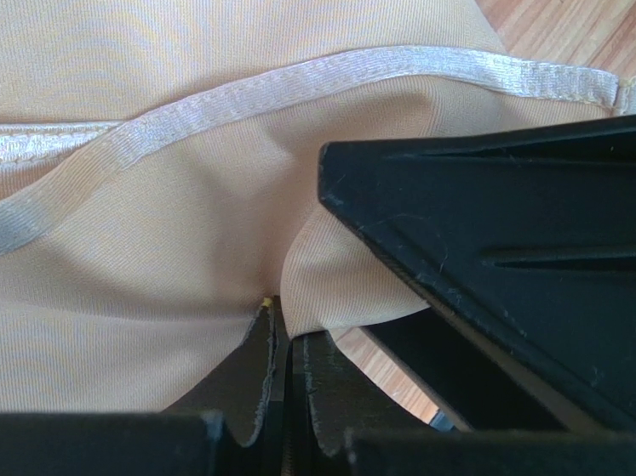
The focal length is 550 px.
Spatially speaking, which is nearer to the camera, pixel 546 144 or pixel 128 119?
pixel 546 144

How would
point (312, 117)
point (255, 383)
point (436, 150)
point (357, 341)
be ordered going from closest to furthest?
point (255, 383) < point (436, 150) < point (312, 117) < point (357, 341)

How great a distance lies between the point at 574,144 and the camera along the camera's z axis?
103 mm

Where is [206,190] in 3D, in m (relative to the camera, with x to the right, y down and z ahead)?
(-0.028, -0.012, 0.140)

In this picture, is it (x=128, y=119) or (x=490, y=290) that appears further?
(x=128, y=119)

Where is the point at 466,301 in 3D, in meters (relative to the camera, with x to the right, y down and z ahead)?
(0.026, 0.011, 0.098)

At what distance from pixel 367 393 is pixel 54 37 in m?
0.095

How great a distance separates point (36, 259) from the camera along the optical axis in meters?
0.123

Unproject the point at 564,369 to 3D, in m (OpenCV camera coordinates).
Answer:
(0.041, 0.022, 0.092)

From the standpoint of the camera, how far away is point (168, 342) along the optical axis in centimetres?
15.1

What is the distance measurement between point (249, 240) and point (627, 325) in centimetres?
9.1

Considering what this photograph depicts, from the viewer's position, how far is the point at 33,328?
0.429 ft

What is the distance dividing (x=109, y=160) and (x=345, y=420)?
8.4 centimetres

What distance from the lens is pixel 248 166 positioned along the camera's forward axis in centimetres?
14.3

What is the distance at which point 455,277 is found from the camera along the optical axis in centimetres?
10.0

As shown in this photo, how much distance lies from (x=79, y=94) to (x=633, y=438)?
120 millimetres

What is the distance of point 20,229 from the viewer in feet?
0.386

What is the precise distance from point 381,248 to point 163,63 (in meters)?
0.067

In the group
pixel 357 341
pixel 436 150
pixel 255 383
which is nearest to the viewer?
pixel 255 383

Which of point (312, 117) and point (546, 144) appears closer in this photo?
point (546, 144)

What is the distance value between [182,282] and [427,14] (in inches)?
3.88

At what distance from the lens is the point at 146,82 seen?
0.125 meters

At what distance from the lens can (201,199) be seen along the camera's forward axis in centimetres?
14.0
